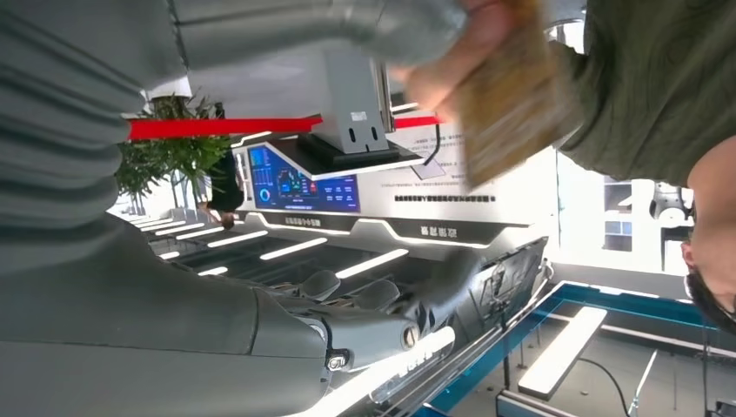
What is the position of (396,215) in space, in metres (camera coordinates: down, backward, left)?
(0.139, -7.859, -0.569)

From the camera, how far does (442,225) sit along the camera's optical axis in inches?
281.97

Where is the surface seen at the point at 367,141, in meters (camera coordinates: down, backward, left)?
(-0.248, -1.442, 0.002)

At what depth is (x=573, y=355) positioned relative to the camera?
10.471 ft

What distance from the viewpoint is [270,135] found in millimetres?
1568

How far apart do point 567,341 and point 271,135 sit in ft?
10.35

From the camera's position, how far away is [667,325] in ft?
12.44

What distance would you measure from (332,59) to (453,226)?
5.93 metres

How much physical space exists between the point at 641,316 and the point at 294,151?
4148 mm

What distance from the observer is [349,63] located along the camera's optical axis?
1.41 metres

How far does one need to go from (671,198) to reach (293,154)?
153.3 centimetres

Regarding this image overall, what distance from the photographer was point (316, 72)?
1.38m

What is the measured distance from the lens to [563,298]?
4.50m

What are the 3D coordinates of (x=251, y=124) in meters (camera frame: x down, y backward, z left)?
(-0.311, -1.447, 0.432)

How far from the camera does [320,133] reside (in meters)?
1.48

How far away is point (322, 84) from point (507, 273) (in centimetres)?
282.3

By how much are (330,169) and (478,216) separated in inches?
227.88

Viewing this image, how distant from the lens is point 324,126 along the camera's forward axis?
1452 mm
